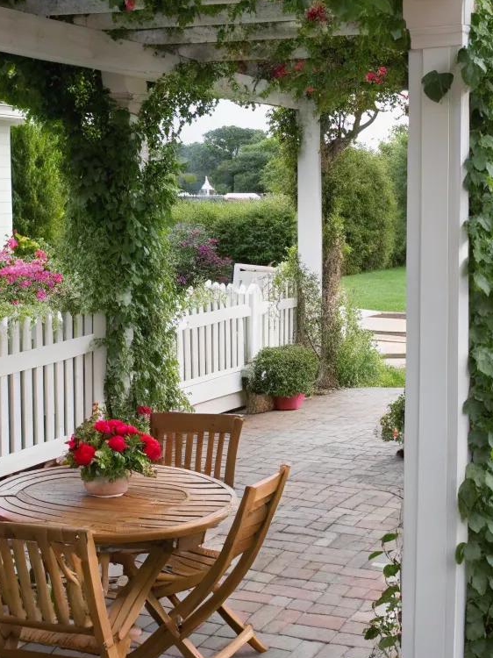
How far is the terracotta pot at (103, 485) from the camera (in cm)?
435.9
